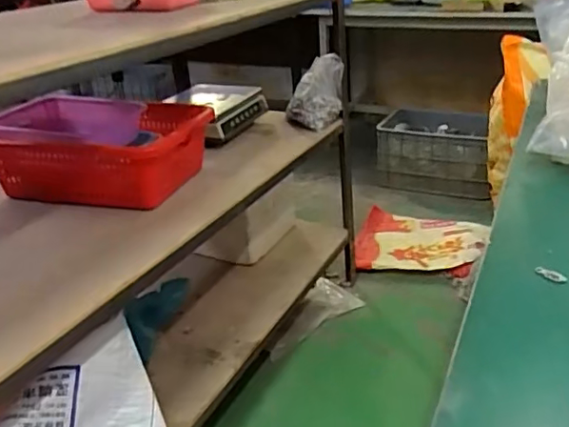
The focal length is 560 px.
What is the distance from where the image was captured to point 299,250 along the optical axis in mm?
1716

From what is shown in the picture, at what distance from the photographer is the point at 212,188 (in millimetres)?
1257

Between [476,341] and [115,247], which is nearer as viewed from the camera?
[476,341]

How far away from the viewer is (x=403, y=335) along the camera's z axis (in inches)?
66.26

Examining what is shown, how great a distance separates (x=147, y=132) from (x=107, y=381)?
64.2 cm

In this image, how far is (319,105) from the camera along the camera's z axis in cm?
161.0

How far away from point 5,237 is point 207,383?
20.80 inches

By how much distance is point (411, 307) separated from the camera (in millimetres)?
1801

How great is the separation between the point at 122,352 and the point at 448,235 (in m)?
1.33

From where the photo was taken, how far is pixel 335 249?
173.8 centimetres

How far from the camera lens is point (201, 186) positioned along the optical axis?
127.2 centimetres

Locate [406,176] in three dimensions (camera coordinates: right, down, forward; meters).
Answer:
(0.533, -0.161, 2.398)

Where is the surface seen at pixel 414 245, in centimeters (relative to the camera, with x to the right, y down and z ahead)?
(47.4, 11.5, 202.5)

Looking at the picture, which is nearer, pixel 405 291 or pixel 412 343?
pixel 412 343

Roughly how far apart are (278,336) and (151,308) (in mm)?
565

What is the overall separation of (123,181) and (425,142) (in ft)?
4.98

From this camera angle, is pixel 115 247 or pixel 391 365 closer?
pixel 115 247

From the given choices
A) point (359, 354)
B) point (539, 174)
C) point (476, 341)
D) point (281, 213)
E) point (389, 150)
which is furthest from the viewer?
point (389, 150)

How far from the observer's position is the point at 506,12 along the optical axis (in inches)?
85.30

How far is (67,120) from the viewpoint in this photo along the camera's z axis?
149.5 cm

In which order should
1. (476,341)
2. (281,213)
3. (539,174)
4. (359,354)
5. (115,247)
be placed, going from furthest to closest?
1. (281,213)
2. (359,354)
3. (115,247)
4. (539,174)
5. (476,341)

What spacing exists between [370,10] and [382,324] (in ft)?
5.09

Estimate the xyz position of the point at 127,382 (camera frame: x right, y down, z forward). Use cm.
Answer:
(-27.7, 29.6, 103.5)
